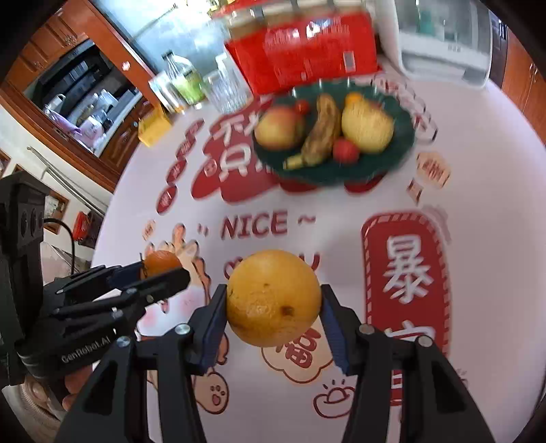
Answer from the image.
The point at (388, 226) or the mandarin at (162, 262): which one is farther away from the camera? The point at (388, 226)
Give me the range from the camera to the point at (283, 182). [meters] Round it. 0.27 meters
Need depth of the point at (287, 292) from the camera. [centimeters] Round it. 10 centimeters
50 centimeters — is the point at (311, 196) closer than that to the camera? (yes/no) Yes
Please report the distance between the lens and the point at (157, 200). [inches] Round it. 14 inches
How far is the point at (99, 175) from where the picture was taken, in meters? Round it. 0.90 meters
